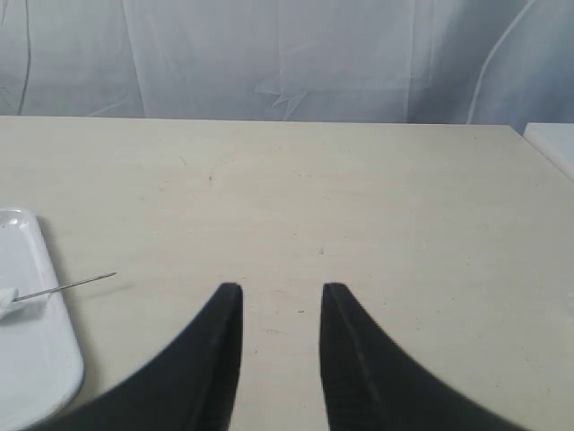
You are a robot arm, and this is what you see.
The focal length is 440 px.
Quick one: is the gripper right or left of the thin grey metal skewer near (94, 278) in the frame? right
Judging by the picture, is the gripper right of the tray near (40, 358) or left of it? right
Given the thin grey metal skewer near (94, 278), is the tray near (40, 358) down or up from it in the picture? down
